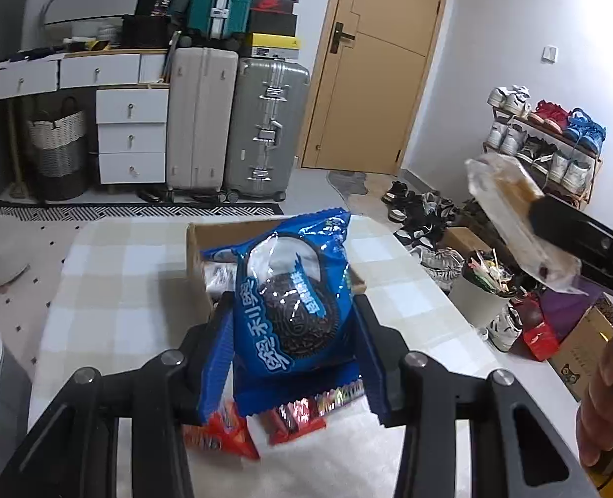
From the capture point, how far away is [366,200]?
91.21 inches

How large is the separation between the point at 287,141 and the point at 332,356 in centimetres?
184.1

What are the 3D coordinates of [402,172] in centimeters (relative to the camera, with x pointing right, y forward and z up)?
(98.7, 294.0, 76.7)

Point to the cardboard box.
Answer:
(198, 254)

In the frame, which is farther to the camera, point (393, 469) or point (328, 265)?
point (393, 469)

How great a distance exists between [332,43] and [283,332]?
254.6cm

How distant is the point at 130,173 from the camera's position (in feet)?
5.44

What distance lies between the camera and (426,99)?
8.314 feet

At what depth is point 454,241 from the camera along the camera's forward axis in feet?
5.82

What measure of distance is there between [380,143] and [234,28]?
176.7 centimetres

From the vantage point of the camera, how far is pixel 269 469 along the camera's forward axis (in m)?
0.32

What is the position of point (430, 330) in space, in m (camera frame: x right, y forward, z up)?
(0.259, 0.584, -0.173)

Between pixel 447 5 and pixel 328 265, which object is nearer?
pixel 328 265

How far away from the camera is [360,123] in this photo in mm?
2528

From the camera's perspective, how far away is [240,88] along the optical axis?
5.061 feet

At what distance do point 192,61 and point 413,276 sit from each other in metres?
1.55

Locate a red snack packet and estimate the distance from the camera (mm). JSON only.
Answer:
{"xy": [220, 439], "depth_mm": 283}

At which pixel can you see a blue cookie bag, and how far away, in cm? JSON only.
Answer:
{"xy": [292, 303], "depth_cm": 11.3}

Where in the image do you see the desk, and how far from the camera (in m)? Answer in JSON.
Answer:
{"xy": [117, 288], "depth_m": 0.483}

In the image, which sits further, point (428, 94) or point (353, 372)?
point (428, 94)

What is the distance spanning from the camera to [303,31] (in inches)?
74.85
